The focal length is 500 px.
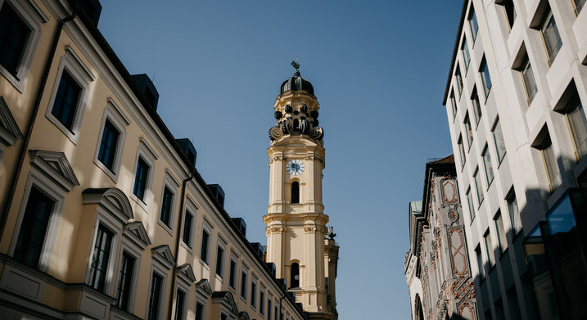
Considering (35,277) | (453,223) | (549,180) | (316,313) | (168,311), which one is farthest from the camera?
(316,313)

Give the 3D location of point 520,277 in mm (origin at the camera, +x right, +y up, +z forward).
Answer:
(8002, -4160, 17525)

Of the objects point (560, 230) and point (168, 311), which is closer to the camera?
point (560, 230)

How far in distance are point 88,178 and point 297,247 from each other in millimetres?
47859

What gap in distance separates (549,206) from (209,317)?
15100 millimetres

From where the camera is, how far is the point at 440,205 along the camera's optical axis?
31.6 metres

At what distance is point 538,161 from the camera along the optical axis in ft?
53.5

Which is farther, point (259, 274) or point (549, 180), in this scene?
point (259, 274)

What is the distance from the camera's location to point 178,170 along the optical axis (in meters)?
21.2

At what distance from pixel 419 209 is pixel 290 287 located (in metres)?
19.7

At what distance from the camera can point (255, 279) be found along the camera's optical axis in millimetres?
31407

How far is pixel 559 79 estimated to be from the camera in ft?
46.7

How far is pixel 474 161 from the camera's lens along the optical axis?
2433 cm

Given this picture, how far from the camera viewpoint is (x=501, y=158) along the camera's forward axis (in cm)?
1977

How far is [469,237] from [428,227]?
17.5 m

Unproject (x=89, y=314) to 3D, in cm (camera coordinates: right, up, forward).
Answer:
(-533, -405, 1307)

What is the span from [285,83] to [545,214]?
61235mm

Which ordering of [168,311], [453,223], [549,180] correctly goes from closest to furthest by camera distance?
[549,180]
[168,311]
[453,223]

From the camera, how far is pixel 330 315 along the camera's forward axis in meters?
58.7

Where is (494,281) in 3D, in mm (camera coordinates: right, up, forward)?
(8678, -5221, 21408)

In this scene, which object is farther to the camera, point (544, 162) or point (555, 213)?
point (544, 162)

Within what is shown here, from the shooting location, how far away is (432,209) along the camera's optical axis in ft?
119

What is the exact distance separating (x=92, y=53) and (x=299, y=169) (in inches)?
1986
